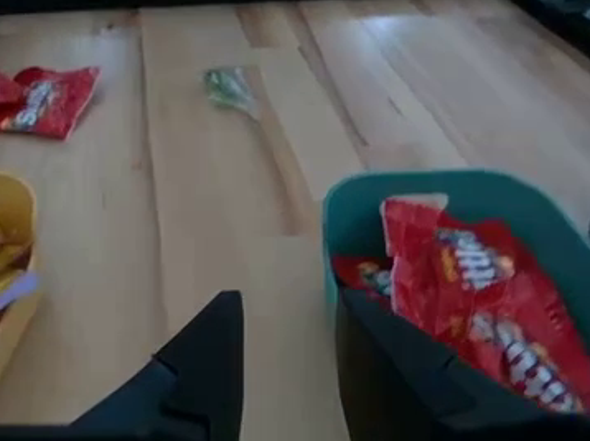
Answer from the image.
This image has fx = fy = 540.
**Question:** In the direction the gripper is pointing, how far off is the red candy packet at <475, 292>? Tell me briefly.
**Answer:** Something like 90 mm.

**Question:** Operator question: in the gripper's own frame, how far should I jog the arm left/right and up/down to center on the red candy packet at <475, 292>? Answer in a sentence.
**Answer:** Go 86 mm to the right and 44 mm down.

